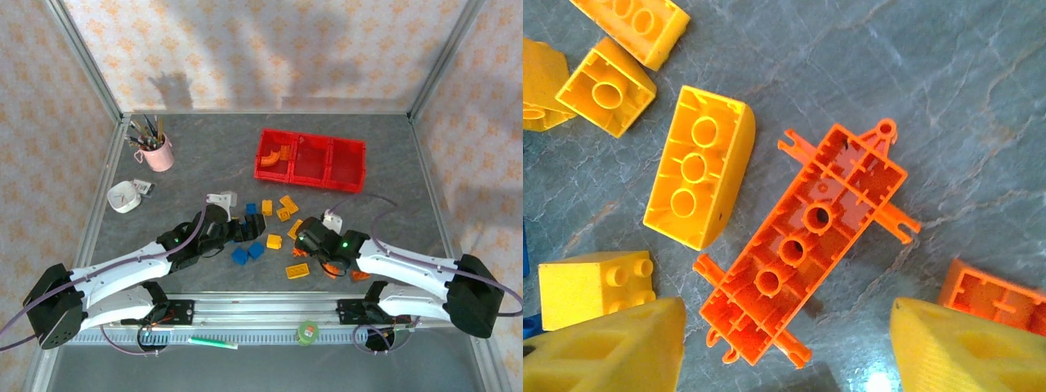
<question>Where is the orange lego at [805, 245] left-right relative to the gripper fingers, and how far?</question>
<answer>0.6 centimetres right</answer>
<question>what's the forward distance to the orange lego at [805, 245] from the fingertips along the gripper's pointing direction</question>
<answer>around 2.9 centimetres</answer>
<question>Relative to the claw's center line in the wrist camera, how far up or down is the orange lego at [805, 245]?</question>
<answer>0.4 centimetres up</answer>
